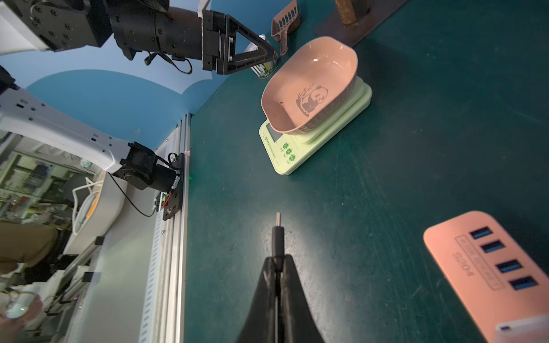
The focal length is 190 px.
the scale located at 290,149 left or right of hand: Right
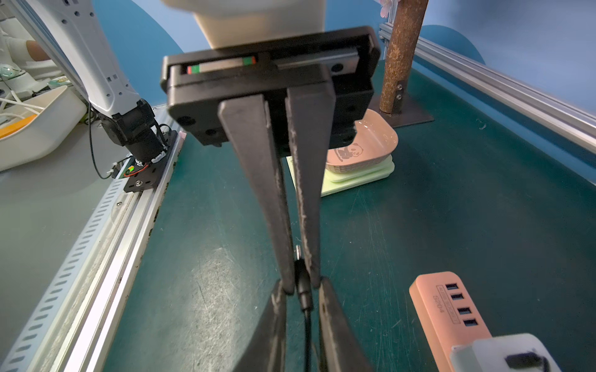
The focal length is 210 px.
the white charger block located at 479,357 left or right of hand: Right
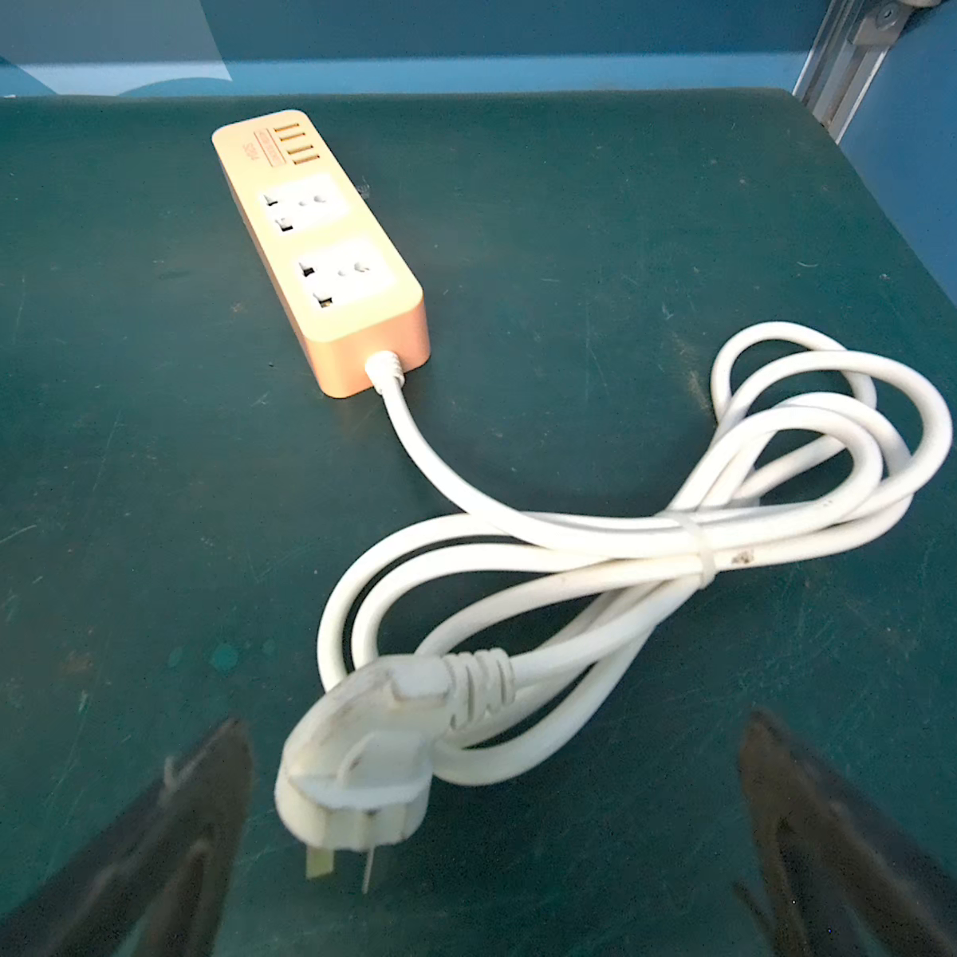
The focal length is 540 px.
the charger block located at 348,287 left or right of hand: Left
